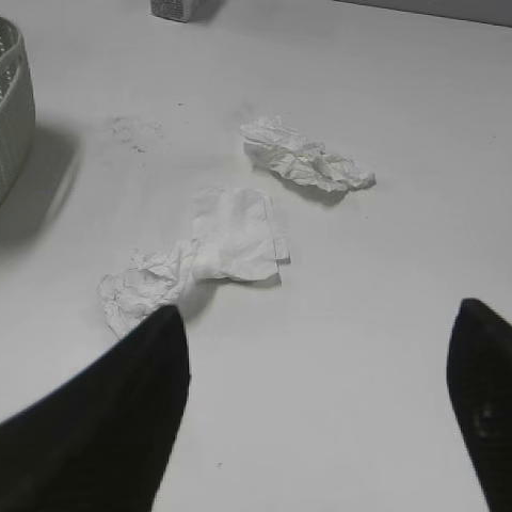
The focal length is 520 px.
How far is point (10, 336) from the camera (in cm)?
33.0
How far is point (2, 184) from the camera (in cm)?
37.1
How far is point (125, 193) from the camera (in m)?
0.41
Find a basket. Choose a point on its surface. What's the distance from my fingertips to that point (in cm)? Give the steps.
Where the fingertips would meet: at (322, 346), depth ≈ 12.1 cm
Basket: at (9, 96), depth ≈ 35.4 cm
Ahead = object depth − fingertip depth = 35.4 − 12.1 = 23.3 cm
Right of the fingertips ≈ -21.2 cm
Down from the fingertips ≈ -11.9 cm
Distance = √(ahead² + right² + down²) = √(23.3² + (-21.2)² + (-11.9)²) = 33.7 cm
